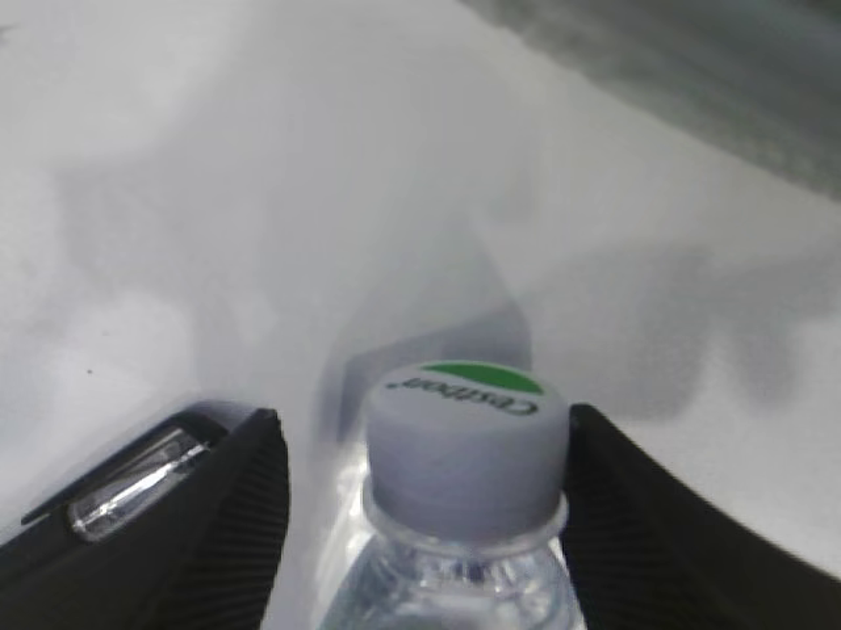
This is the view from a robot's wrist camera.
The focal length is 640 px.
<question>What is the lateral distance, with direction, from the gripper tips to the white cap, in millimetres? Number only. Positive means right.</question>
<answer>7</answer>
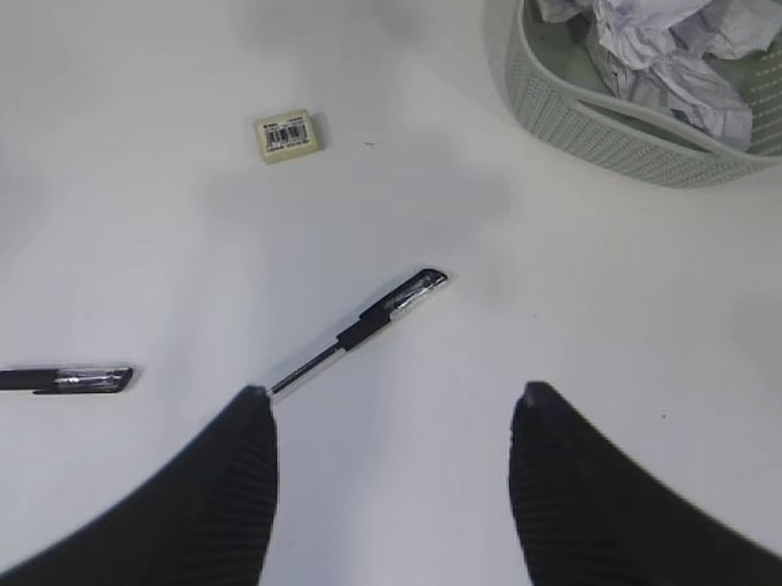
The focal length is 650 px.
<question>What is the lateral distance, with direction, from the gripper tips to the basket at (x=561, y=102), in millimetres? Number only. Use signs: + is right.</question>
<answer>83</answer>
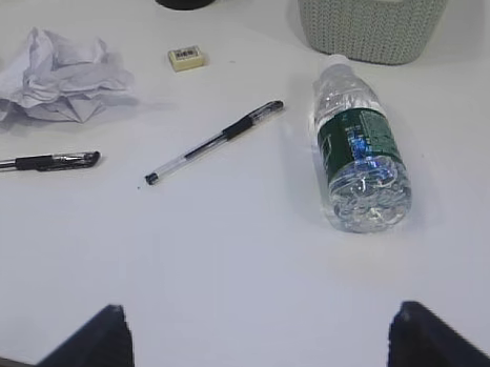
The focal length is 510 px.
<question>What is the lateral distance, with direction, from the gripper tips to the bottle at (x=369, y=184), in millimetres? Number only. Use signs: + is right.</question>
<answer>81</answer>
